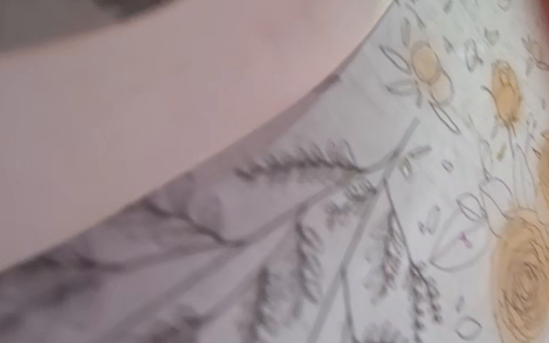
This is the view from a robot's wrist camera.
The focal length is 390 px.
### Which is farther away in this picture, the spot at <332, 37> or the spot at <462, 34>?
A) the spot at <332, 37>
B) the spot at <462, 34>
B

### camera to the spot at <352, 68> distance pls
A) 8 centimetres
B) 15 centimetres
A

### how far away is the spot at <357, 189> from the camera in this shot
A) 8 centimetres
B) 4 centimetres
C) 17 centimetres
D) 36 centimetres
A

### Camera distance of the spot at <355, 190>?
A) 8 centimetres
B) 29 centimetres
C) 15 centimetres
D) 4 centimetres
A

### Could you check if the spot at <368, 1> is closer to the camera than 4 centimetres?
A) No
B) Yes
A

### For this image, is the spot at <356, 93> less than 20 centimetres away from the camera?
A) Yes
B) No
A

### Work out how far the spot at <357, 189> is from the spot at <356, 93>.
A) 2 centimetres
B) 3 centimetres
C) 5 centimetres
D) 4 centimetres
A

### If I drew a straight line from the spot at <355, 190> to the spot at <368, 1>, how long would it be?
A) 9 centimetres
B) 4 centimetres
B

